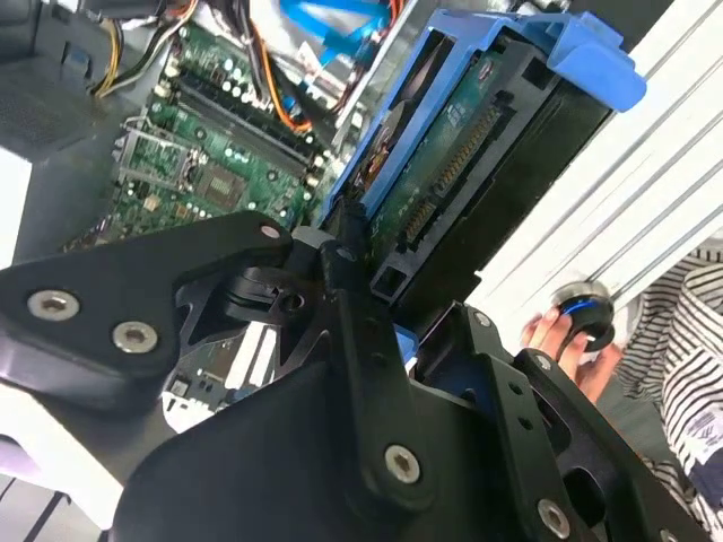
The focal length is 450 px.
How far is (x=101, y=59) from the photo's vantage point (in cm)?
39.3

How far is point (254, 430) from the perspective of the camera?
66 mm

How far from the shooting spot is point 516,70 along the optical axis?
0.097m

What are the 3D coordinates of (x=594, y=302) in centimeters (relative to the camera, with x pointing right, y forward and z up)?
(25.1, 47.6, -3.5)

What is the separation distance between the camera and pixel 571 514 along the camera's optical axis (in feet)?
0.225

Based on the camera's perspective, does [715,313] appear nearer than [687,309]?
Yes

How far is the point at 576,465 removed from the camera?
0.096 meters

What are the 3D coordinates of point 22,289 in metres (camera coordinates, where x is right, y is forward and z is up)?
(-0.049, 0.064, -0.003)

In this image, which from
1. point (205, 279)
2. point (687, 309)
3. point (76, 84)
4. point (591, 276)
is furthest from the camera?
point (687, 309)

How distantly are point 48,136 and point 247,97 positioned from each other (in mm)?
151

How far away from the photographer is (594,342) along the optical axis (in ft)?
1.544

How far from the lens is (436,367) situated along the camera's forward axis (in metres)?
0.121

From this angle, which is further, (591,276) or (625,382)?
(625,382)

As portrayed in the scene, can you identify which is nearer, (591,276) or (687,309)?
(591,276)

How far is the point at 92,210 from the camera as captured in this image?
1.422 ft

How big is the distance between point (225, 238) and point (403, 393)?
0.167 ft

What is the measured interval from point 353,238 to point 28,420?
89 millimetres

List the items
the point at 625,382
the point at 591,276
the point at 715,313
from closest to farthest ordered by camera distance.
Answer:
the point at 591,276
the point at 715,313
the point at 625,382

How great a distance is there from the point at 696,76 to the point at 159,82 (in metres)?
0.460

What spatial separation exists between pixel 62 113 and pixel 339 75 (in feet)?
0.714

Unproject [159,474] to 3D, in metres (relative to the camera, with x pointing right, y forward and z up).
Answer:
(-0.025, 0.055, -0.026)

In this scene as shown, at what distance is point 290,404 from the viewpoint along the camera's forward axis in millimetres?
73

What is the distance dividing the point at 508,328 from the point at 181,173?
401 millimetres
